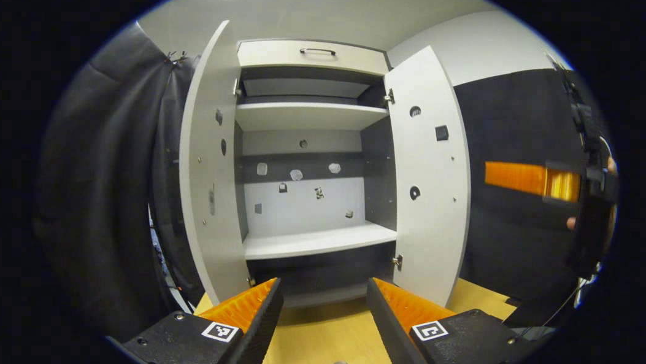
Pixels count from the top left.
Along the viewing direction, how far away is point x=373, y=170? -> The camera is 709 mm from point x=373, y=170.
In terms of distance to the camera, which is greater: point x=181, y=80 or point x=226, y=264? -> My answer is point x=181, y=80.
Which one's nearer, point x=332, y=114 or point x=199, y=264? -> Pretty sure it's point x=199, y=264.
